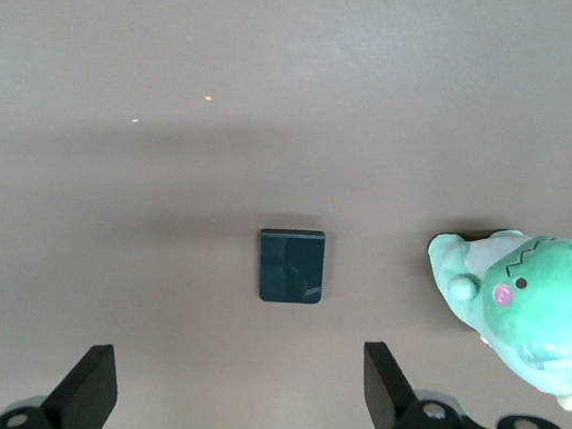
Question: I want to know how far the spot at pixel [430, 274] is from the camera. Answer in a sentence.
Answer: I'd estimate 48.4 cm.

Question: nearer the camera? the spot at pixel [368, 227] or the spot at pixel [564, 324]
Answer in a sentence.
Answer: I'd say the spot at pixel [564, 324].

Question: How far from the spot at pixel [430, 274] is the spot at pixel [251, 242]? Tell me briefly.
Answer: approx 20.4 cm

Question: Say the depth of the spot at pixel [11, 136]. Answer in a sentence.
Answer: The depth is 44.3 cm.

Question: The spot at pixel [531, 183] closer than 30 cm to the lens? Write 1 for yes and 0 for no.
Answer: 0

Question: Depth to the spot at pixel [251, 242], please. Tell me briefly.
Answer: Looks like 47.7 cm.

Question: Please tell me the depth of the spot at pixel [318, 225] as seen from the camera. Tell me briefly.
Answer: 47.0 cm or so.

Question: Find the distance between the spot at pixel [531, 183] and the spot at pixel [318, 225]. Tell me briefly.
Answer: Estimated: 22.7 cm.

